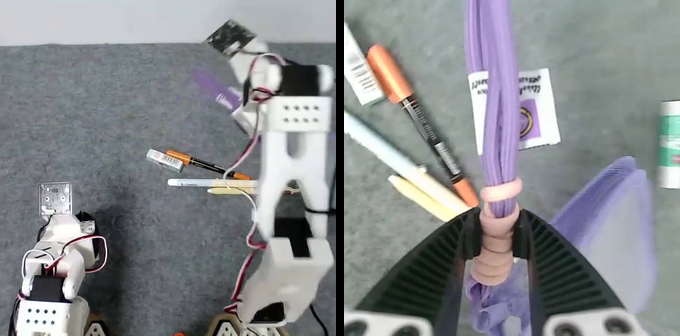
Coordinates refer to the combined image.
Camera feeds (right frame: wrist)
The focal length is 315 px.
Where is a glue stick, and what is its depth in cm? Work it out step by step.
Position in the image: (674, 143)
Edge pixels: (672, 189), (676, 100)
Size in pixels = √((676 - 672)² + (189 - 100)²) = 89 px
True size ≈ 8.4 cm
Distance from the camera = focal length · true size / size in pixels = 315 · 8.4 / 89 = 29.7 cm
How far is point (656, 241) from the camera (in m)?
0.322
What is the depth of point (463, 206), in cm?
26.0
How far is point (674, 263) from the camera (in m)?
0.331
